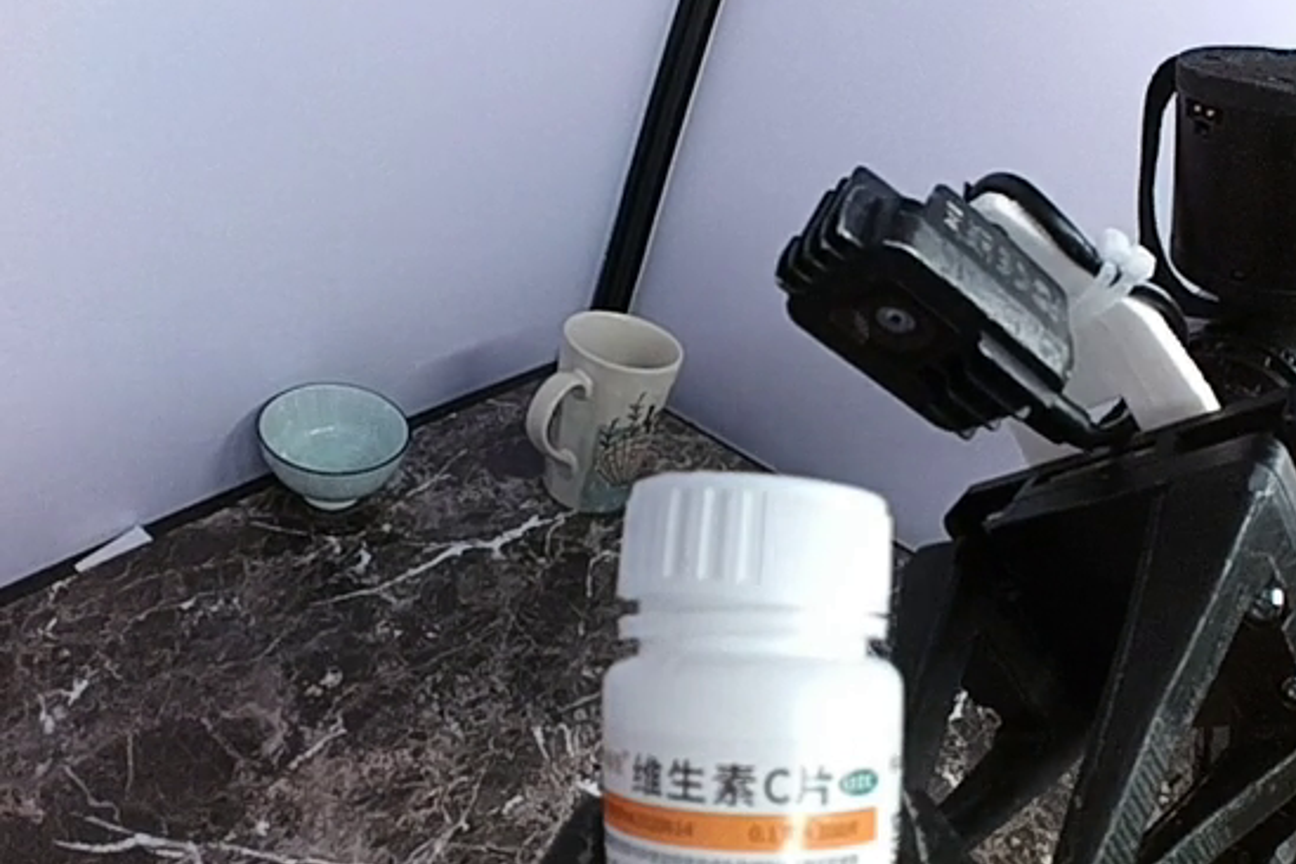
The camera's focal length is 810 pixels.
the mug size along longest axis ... 156 mm
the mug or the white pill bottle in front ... the white pill bottle
